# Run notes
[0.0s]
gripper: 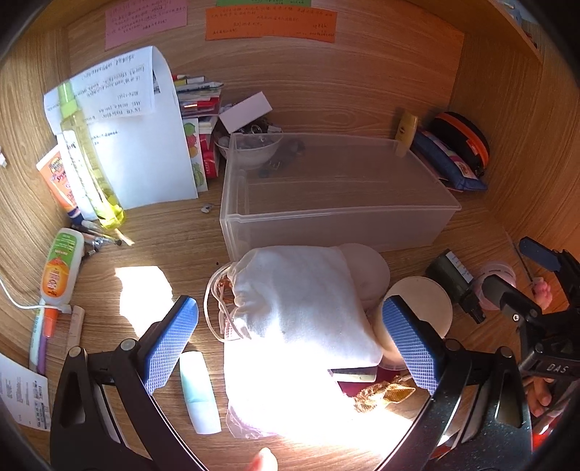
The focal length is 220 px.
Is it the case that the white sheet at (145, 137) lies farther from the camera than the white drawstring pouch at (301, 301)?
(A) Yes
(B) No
(A)

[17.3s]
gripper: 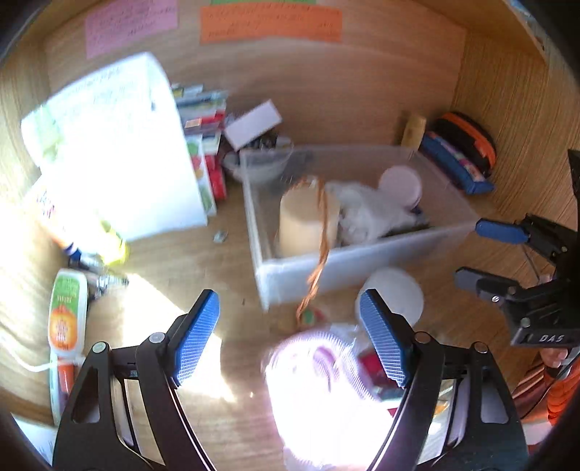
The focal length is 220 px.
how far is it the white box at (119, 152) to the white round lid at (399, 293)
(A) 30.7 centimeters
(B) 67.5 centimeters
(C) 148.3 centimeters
(A)

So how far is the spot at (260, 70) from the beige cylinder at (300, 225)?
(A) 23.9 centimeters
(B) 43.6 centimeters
(A)

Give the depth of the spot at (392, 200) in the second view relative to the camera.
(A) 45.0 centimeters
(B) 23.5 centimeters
(B)

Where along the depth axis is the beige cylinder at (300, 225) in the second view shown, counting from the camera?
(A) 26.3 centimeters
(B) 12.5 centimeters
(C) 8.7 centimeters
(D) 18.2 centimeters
(D)

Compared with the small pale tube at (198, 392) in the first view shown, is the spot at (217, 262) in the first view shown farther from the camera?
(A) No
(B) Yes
(B)

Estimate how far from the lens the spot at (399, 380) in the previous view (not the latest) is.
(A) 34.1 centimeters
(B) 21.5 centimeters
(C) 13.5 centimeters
(C)

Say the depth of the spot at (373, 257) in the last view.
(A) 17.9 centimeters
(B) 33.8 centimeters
(A)

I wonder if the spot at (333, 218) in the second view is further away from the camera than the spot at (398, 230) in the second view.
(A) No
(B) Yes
(A)

